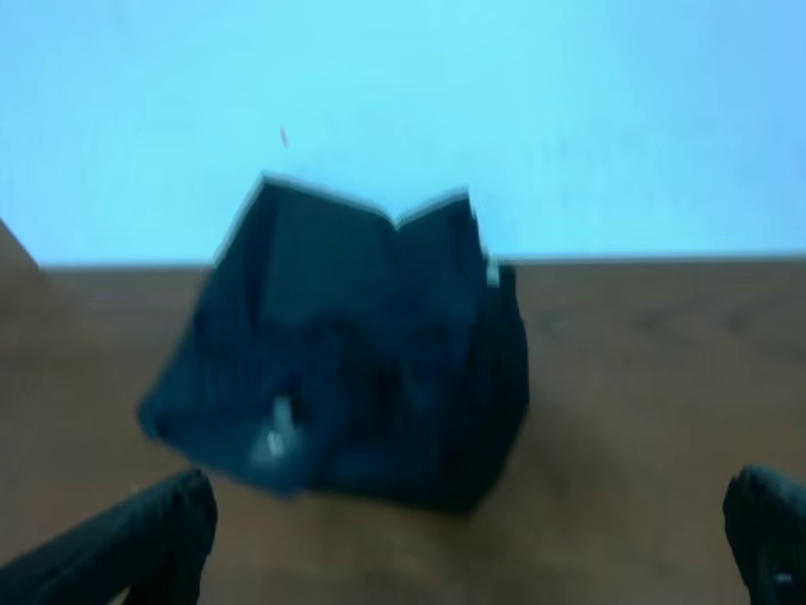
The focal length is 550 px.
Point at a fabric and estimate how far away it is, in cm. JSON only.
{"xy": [343, 384], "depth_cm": 42.3}
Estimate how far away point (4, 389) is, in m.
0.541
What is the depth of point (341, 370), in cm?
42.5
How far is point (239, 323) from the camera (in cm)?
41.8
